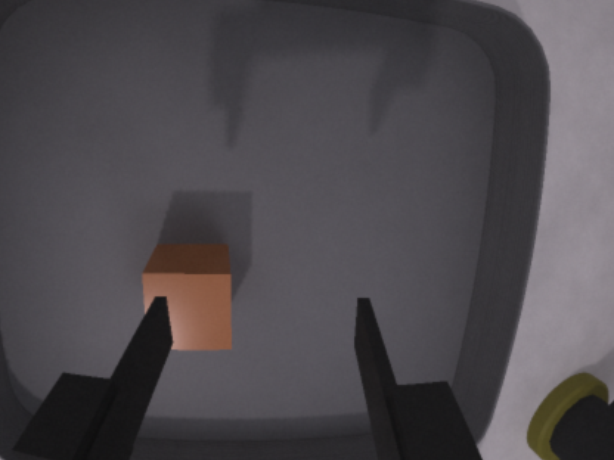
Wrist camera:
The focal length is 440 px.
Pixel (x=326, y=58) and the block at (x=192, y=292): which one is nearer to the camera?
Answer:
The block at (x=192, y=292)
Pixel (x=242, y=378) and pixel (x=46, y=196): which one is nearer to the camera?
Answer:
Pixel (x=46, y=196)
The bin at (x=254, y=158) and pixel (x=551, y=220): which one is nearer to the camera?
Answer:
The bin at (x=254, y=158)
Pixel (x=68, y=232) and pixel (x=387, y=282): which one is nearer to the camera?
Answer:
Pixel (x=68, y=232)
